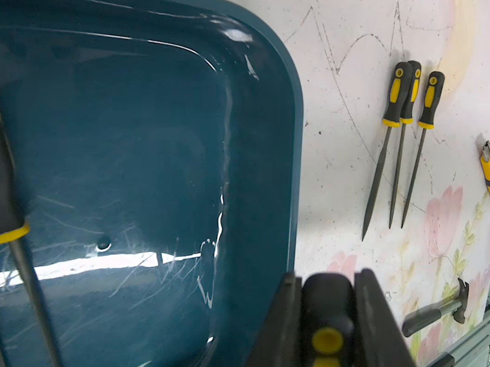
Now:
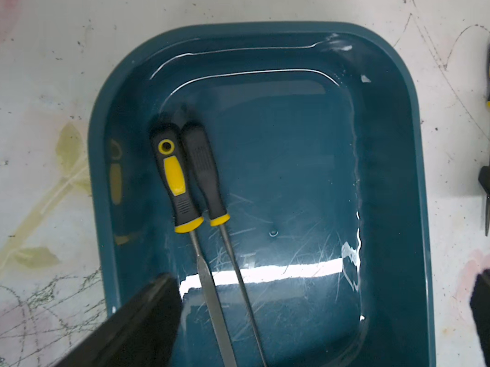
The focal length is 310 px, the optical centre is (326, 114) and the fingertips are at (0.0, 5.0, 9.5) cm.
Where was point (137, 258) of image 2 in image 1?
out of view
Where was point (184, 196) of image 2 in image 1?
out of view
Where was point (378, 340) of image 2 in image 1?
[224, 362]
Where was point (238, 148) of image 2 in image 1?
[57, 132]
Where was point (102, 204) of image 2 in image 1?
out of view
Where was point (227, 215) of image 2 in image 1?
[24, 228]
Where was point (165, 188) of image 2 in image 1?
out of view
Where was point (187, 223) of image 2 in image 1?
out of view
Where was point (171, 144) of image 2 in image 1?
out of view
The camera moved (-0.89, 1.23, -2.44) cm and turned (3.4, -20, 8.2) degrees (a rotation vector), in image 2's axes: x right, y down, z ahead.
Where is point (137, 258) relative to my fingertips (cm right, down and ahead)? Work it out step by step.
Match in image 1: out of view, so can't triangulate
Depth by eye ≈ 15.9 cm
Right of the camera ≈ -9.7 cm
Down from the camera ≈ 6.9 cm
From the fingertips = (right, down, depth) − fingertips = (-9.7, 6.9, 15.9) − (0.0, 5.0, 9.5) = (-9.7, 1.9, 6.4) cm
Between the fingers? no
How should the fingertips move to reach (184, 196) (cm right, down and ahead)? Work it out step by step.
Match in image 1: out of view, so can't triangulate
Depth by eye ≈ 18.7 cm
Right of the camera ≈ -8.6 cm
Down from the camera ≈ 4.7 cm
From the fingertips = (right, down, depth) − fingertips = (-8.6, 4.7, 18.7) − (0.0, 5.0, 9.5) = (-8.6, -0.3, 9.2) cm
Between the fingers? no
